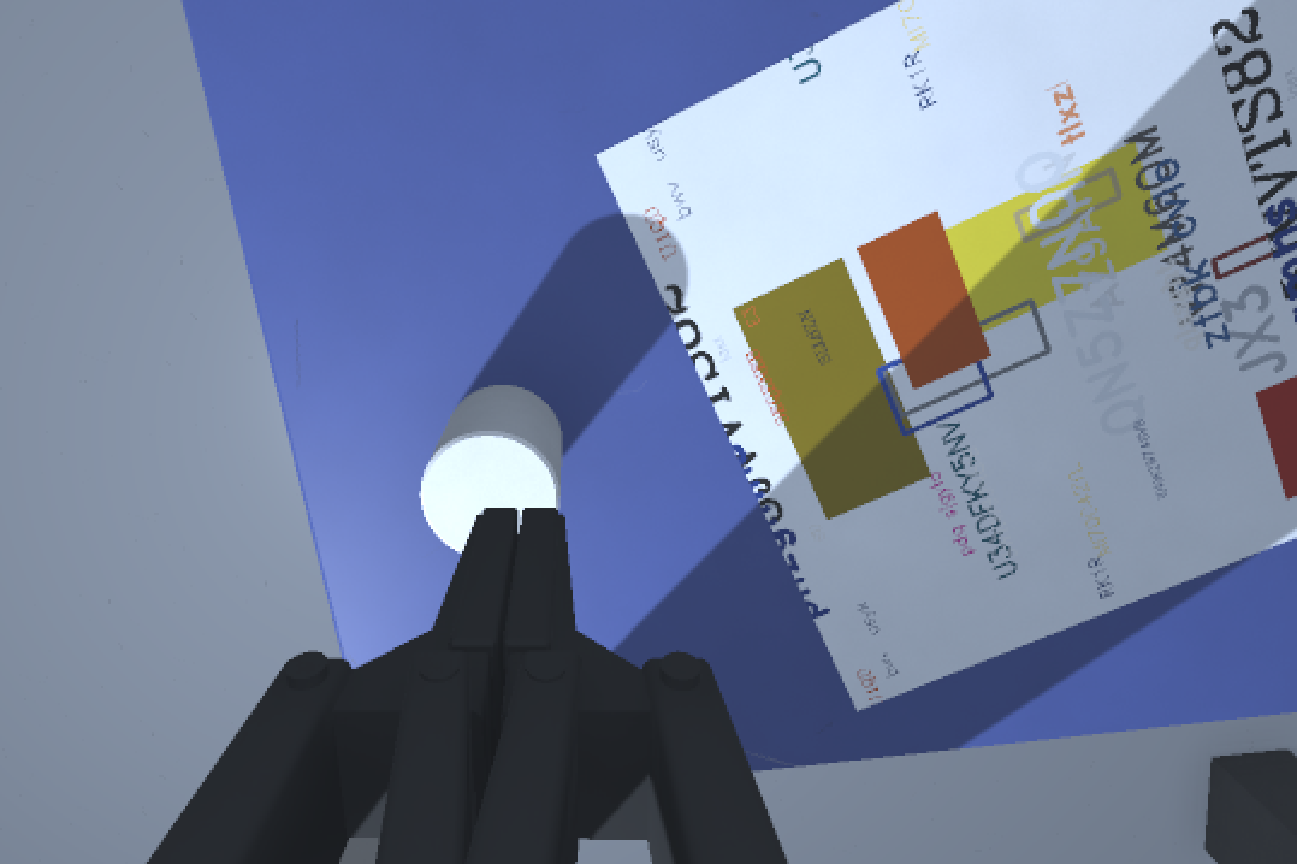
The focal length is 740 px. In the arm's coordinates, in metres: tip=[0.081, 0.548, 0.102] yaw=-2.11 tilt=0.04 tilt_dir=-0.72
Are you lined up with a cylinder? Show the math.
Cylinder: pixel (492, 460)
Where the gripper would land: (545, 377)
Offset right in the picture ≈ -0.013 m
Offset up in the picture ≈ -0.010 m
Picture right, in the arm's axes = (cos(yaw), sin(yaw)) = (cos(-2.11), sin(-2.11)) = (-0.513, -0.858)
Picture up, in the arm's axes = (-sin(yaw), cos(yaw)) = (0.858, -0.513)
Move = offset right × picture right + offset up × picture up = -0.013 × (-0.513, -0.858) + (-0.010) × (0.858, -0.513) = (-0.002, 0.016) m
Target = tip + move = (0.081, 0.548) + (-0.002, 0.016) = (0.079, 0.564) m
Length of the move = √((-0.002)² + 0.016²) = 0.016 m
Lined up (within 0.02 m)? 0.016 < 0.02, so yes
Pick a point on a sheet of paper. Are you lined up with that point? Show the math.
Sheet of paper: pixel (1031, 265)
Where the gripper would land: (545, 377)
Offset right in the picture ≈ 0.145 m
Offset up in the picture ≈ 0.033 m
Picture right, in the arm's axes = (cos(yaw), sin(yaw)) = (cos(-2.11), sin(-2.11)) = (-0.513, -0.858)
Picture up, in the arm's axes = (-sin(yaw), cos(yaw)) = (0.858, -0.513)
Move = offset right × picture right + offset up × picture up = 0.145 × (-0.513, -0.858) + 0.033 × (0.858, -0.513) = (-0.046, -0.141) m
Target = tip + move = (0.081, 0.548) + (-0.046, -0.141) = (0.035, 0.407) m
Length of the move = √((-0.046)² + (-0.141)²) = 0.148 m
Lined up (within 0.02 m)? 0.148 ≥ 0.02, so no
